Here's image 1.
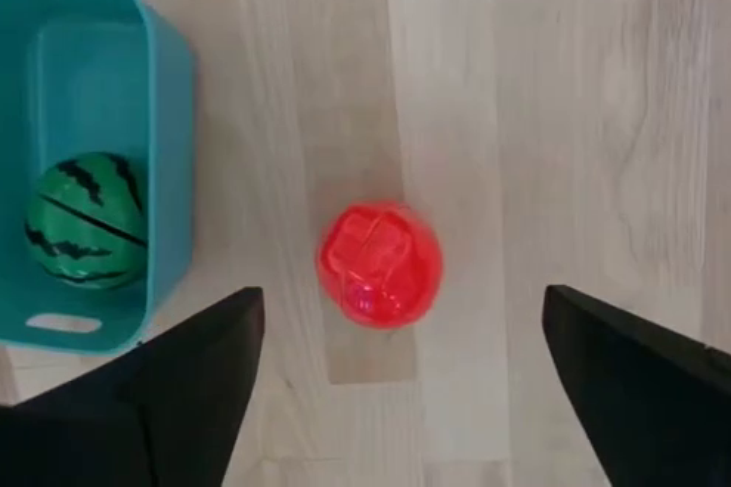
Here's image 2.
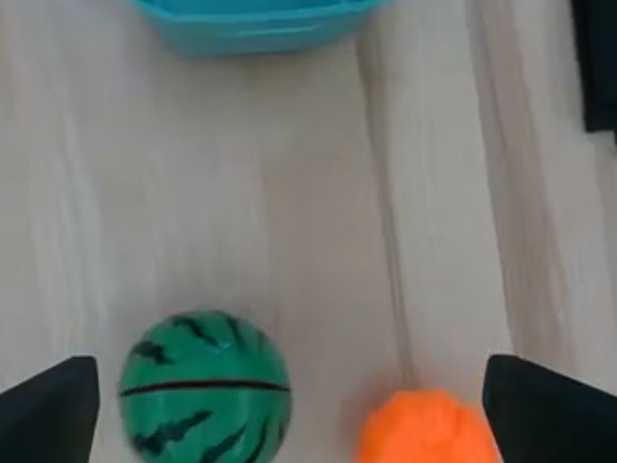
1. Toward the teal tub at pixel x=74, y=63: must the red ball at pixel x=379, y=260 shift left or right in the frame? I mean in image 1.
left
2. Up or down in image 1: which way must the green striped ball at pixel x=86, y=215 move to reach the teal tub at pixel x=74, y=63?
up
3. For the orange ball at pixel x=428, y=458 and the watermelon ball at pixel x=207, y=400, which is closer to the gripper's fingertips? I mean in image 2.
watermelon ball
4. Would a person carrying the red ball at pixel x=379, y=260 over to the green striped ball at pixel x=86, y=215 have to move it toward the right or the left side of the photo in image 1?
left
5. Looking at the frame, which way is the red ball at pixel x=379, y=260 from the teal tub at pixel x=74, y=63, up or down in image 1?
down
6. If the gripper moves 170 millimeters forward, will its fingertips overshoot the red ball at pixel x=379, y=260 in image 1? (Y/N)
Y.
